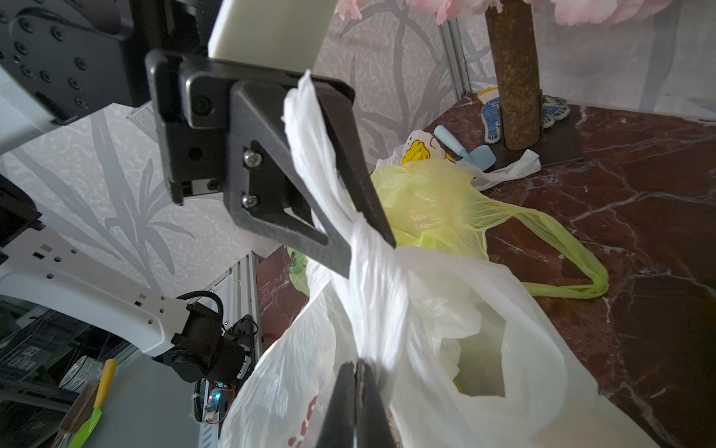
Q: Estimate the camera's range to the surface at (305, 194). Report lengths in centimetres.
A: about 10.0 cm
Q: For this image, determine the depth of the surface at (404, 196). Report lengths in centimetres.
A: about 38.9 cm
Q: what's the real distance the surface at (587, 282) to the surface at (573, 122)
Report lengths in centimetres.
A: about 29.4 cm
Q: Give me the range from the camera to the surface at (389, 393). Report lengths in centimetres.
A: about 8.5 cm
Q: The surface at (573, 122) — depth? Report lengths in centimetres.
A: about 45.3 cm
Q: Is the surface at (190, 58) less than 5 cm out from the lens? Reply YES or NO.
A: NO
